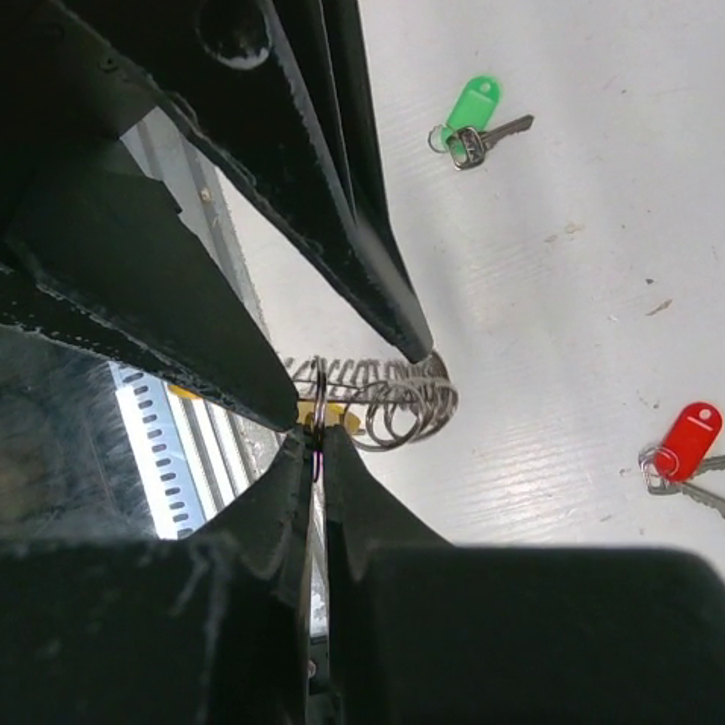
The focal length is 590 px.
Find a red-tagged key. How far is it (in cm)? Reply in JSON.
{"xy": [692, 436], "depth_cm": 33.5}
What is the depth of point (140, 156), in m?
0.422
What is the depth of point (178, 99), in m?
0.072
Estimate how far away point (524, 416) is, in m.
0.361
